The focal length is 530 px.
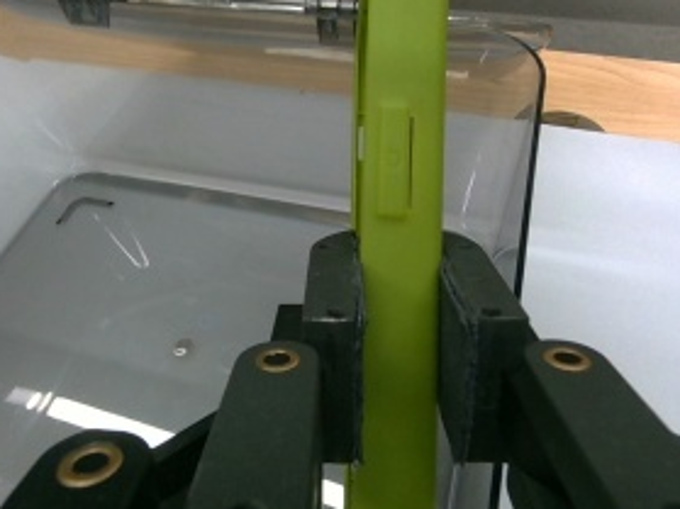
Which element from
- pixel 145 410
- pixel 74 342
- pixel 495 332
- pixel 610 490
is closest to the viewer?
pixel 610 490

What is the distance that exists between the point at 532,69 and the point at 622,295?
110mm

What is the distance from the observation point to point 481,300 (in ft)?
0.261

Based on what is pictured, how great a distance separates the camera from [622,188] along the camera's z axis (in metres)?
0.241

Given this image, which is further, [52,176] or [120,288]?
[52,176]

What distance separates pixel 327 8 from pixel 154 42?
7.7 centimetres

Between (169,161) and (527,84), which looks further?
(169,161)

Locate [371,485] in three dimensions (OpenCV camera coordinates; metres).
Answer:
(0.006, 0.040, 0.092)

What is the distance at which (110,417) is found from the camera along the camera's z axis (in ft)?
0.659

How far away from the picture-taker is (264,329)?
21.6 cm

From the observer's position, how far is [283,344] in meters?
0.075

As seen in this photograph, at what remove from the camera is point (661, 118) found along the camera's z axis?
0.959 ft

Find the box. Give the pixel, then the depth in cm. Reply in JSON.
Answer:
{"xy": [76, 291], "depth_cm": 23.7}

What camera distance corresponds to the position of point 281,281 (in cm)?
23.0

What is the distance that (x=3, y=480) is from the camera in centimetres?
19.1

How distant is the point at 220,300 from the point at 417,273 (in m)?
0.152

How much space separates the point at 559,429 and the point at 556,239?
18.4cm

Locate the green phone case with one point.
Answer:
[396, 171]

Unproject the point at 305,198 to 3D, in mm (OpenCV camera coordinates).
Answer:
(-16, -27, 255)
